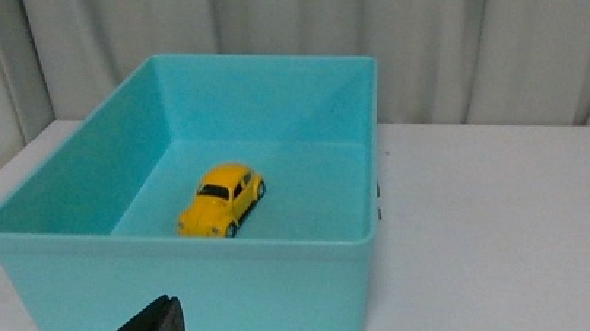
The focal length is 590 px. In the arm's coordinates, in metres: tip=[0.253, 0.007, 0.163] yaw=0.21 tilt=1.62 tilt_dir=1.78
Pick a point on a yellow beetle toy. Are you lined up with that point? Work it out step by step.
Yellow beetle toy: at (224, 201)
Spot straight below the gripper: below the image
Gap right in the image: about -0.114 m
Gap up in the image: about 0.346 m
Image right, in the arm's axes = (cos(yaw), sin(yaw)) = (cos(0.21), sin(0.21)) = (0.978, 0.208)
Image up, in the arm's axes = (-sin(yaw), cos(yaw)) = (-0.208, 0.978)
Move = gap right * image right + gap up * image up = -0.114 * (0.978, 0.208) + 0.346 * (-0.208, 0.978) = (-0.183, 0.315) m
Target = tip + move = (0.253, 0.007) + (-0.183, 0.315) = (0.070, 0.322) m
Length of the move = sqrt((-0.183)^2 + 0.315^2) = 0.364 m
Lined up (within 0.02 m)? 0.364 >= 0.02, so no
